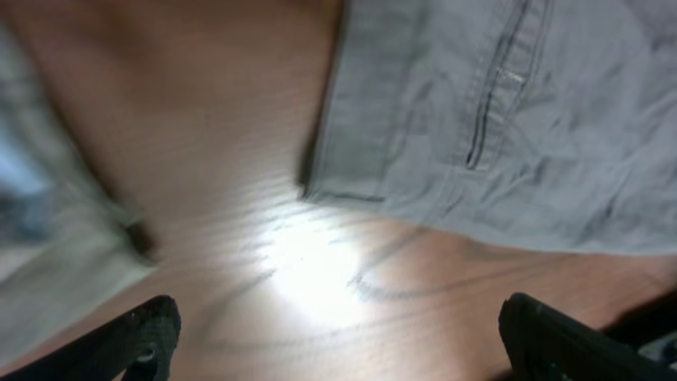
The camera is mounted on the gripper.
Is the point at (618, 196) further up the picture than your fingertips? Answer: Yep.
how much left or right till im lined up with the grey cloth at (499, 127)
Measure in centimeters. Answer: right 10.6
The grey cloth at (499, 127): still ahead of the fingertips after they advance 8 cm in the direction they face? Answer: Yep.
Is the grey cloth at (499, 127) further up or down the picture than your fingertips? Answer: Up.
